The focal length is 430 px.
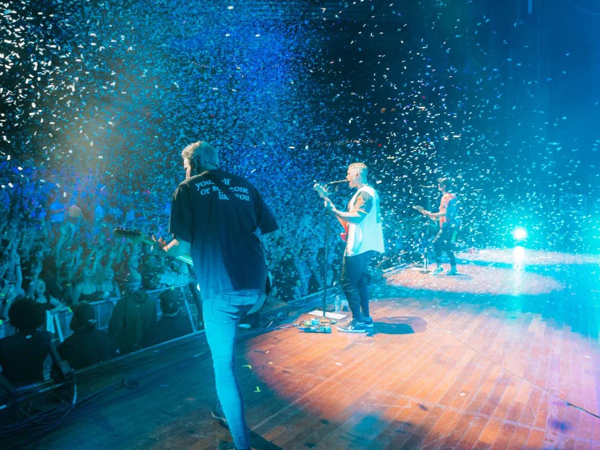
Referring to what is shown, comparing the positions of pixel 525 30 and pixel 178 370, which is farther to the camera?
pixel 525 30

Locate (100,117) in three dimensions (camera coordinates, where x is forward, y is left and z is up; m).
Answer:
(9.65, 4.71, 2.52)

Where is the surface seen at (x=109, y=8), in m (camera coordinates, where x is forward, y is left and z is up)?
(8.30, 3.85, 4.33)

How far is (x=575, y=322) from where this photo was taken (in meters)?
5.61

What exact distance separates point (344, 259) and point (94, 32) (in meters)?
7.77

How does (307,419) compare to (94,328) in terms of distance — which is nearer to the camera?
(307,419)

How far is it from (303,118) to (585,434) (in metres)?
9.68

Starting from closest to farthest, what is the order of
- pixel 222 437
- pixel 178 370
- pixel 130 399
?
pixel 222 437, pixel 130 399, pixel 178 370

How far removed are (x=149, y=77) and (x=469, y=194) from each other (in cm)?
1118

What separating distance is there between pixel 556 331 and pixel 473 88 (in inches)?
321

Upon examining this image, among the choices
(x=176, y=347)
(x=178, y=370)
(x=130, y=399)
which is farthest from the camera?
(x=176, y=347)

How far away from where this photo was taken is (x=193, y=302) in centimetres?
533

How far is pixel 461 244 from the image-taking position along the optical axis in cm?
1463

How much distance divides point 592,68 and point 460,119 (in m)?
3.22

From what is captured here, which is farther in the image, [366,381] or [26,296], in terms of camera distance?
[26,296]

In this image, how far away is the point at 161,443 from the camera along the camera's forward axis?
92.4 inches

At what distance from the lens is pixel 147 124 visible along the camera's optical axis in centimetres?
1044

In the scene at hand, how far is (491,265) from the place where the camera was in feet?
35.5

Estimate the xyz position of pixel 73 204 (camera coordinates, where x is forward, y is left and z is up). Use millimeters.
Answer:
(7019, 3945, 362)

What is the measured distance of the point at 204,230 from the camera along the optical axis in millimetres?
2027

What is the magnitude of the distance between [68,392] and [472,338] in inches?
156

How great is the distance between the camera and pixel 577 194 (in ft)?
48.8

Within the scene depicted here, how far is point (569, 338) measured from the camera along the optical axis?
16.1ft
